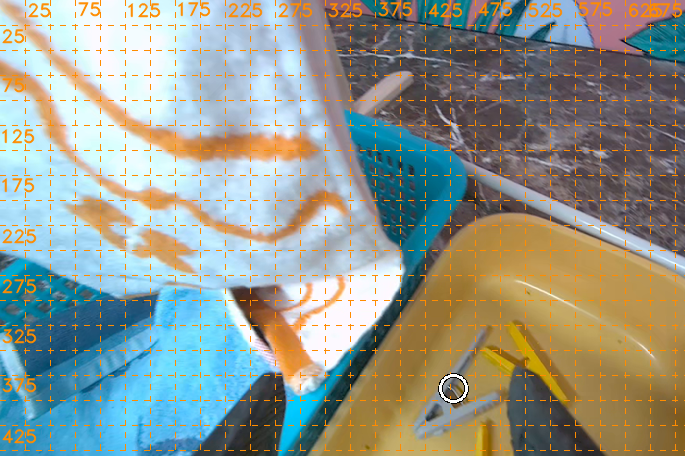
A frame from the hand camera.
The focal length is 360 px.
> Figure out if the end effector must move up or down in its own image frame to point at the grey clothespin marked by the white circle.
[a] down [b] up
[a]
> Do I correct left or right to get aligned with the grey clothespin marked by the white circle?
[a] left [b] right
[b]
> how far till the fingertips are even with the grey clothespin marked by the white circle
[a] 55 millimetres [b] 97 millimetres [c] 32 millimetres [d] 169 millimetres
[b]
